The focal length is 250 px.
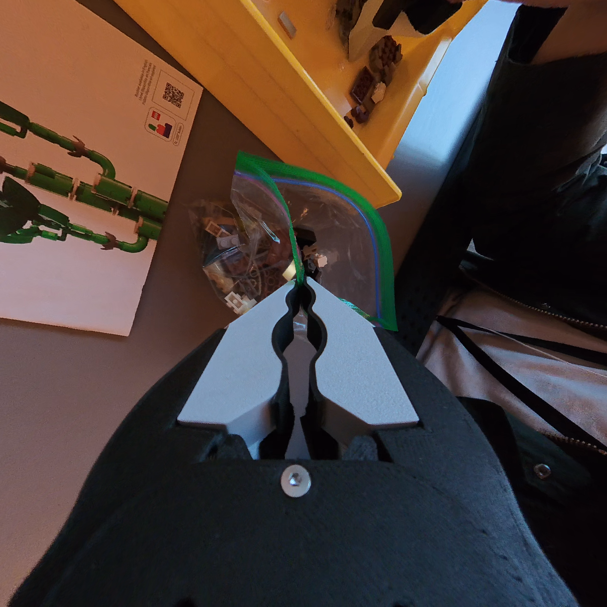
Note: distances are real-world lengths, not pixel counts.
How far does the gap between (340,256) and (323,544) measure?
5.78 inches

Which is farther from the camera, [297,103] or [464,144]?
[464,144]

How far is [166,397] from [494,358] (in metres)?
0.379

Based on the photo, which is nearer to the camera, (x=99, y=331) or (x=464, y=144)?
(x=99, y=331)

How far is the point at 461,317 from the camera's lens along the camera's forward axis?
1.275 feet

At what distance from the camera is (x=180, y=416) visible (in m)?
0.066

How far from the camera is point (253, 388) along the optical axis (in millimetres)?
73

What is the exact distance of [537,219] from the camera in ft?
1.045

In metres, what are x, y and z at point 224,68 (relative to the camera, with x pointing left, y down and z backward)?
(0.050, -0.148, -0.161)

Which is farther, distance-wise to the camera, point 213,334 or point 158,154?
point 158,154

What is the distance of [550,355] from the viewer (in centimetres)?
29.0

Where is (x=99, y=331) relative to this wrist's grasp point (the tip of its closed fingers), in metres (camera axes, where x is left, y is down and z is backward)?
(0.150, 0.035, -0.034)

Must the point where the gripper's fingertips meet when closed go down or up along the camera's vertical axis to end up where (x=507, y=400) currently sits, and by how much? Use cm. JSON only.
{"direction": "down", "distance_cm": 12.6}

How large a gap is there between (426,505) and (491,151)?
358mm

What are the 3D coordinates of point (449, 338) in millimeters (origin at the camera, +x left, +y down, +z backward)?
(-214, 51, -374)

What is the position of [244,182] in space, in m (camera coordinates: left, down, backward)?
(0.031, -0.063, -0.132)

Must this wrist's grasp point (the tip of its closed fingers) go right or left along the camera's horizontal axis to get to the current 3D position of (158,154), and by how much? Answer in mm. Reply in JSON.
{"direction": "left", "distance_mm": 105}

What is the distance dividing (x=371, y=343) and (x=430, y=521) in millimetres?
50

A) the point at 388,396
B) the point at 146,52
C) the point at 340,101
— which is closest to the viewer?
the point at 388,396

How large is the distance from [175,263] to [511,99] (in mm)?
336

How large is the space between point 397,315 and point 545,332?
17.0 centimetres

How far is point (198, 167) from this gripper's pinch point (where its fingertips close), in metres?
0.134

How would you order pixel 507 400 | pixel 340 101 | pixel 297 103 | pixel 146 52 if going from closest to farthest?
pixel 297 103 < pixel 146 52 < pixel 340 101 < pixel 507 400

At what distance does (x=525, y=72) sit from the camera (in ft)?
0.704

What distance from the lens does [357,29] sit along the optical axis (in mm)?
212

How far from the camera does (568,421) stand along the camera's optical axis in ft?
0.823

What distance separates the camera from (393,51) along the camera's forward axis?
0.265 meters
